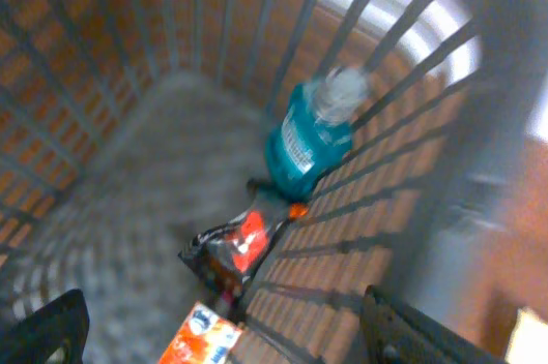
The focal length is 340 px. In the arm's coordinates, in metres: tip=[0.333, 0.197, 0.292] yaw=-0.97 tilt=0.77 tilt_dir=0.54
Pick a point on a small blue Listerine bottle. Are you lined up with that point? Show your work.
Small blue Listerine bottle: at (310, 144)
Where the gripper would land if lowered vertically: (209, 297)
Offset right in the image ≈ 0.080 m
Offset up in the image ≈ 0.124 m
Image right, in the arm's axes = (cos(yaw), sin(yaw)) = (cos(-0.97), sin(-0.97)) = (0.565, -0.825)
Image up, in the arm's axes = (-sin(yaw), cos(yaw)) = (0.825, 0.565)
Move = offset right × image right + offset up × image up = 0.080 × (0.565, -0.825) + 0.124 × (0.825, 0.565) = (0.147, 0.004) m
New position = tip + move = (0.333, 0.197) + (0.147, 0.004) = (0.480, 0.201) m
Length of the move = √(0.147² + 0.004²) = 0.147 m
Lined up (within 0.02 m)? 0.147 ≥ 0.02, so no
